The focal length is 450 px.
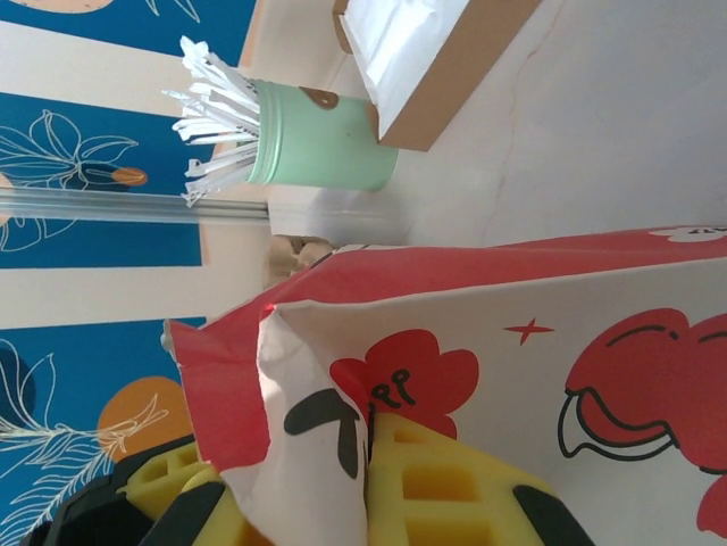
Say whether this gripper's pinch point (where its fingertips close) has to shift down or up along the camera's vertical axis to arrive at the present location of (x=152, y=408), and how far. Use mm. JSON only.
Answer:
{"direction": "down", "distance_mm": 207}

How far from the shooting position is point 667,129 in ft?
0.822

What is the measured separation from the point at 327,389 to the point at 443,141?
39.2cm

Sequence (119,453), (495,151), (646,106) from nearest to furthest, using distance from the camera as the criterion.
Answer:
(646,106) < (495,151) < (119,453)

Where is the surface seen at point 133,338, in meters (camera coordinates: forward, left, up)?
(0.815, 0.418, -0.120)

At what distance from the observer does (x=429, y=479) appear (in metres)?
0.071

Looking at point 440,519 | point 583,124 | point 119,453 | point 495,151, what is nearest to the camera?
point 440,519

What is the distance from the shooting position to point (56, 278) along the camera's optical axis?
79.2 centimetres

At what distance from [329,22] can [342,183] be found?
242 mm

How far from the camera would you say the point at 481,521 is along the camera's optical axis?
0.057m

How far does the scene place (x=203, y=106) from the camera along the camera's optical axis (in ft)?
1.504

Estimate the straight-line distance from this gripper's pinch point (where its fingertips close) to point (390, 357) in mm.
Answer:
17

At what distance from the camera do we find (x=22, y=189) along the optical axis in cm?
79.0

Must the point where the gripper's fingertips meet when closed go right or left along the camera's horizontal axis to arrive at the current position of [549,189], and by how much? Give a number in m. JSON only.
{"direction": "right", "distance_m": 0.134}

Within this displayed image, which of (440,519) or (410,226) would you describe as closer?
(440,519)

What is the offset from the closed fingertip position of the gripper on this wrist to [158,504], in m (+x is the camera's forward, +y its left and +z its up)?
(0.071, 0.077, -0.053)

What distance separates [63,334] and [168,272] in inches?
8.27

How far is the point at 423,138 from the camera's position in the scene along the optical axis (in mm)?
428

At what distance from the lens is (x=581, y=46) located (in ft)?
0.974

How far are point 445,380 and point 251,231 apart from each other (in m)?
0.943

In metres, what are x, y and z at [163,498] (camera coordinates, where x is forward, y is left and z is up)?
(0.165, 0.074, -0.084)

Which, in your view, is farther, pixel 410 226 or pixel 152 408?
pixel 152 408

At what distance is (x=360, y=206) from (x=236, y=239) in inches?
19.20

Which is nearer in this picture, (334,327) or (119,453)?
(334,327)

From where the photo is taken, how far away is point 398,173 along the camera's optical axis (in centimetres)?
49.9

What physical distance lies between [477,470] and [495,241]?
0.320 metres

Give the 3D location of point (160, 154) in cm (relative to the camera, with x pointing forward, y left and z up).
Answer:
(77.6, 35.1, 20.8)
